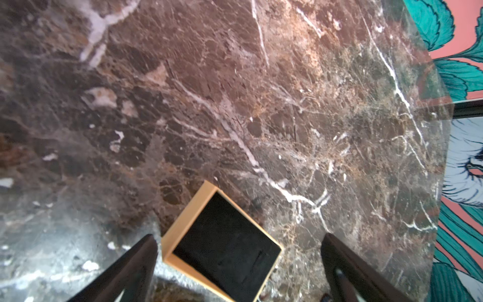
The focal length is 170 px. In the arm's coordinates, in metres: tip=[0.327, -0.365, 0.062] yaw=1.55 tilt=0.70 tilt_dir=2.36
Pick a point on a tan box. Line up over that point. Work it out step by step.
Tan box: pixel (210, 219)
Going straight down, the gripper lands at: (220, 227)
Offset right in the image ≈ -0.007 m
Offset up in the image ≈ 0.007 m
Image right, in the arm's axes = (cos(yaw), sin(yaw)) = (cos(1.55), sin(1.55)) = (0.021, 1.000)
Image up, in the arm's axes = (-sin(yaw), cos(yaw)) = (-1.000, 0.021)
Move = offset right × image right + offset up × image up = -0.007 × (0.021, 1.000) + 0.007 × (-1.000, 0.021) = (-0.007, -0.007) m
Goal = tip + move = (0.327, -0.365) + (-0.007, -0.007) = (0.320, -0.372) m
Distance to move = √((-0.007)² + (-0.007)²) = 0.010 m
Lined up to begin with (within 0.02 m)? 0.010 < 0.02, so yes
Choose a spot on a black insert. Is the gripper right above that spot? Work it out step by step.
Black insert: pixel (225, 248)
Going straight down, the gripper lands at: (220, 227)
Offset right in the image ≈ 0.003 m
Offset up in the image ≈ -0.013 m
Image right, in the arm's axes = (cos(yaw), sin(yaw)) = (cos(1.55), sin(1.55)) = (0.021, 1.000)
Image up, in the arm's axes = (-sin(yaw), cos(yaw)) = (-1.000, 0.021)
Move = offset right × image right + offset up × image up = 0.003 × (0.021, 1.000) + (-0.013) × (-1.000, 0.021) = (0.013, 0.003) m
Goal = tip + move = (0.327, -0.365) + (0.013, 0.003) = (0.340, -0.362) m
Distance to move = √(0.013² + 0.003²) = 0.013 m
Lined up (within 0.02 m)? 0.013 < 0.02, so yes
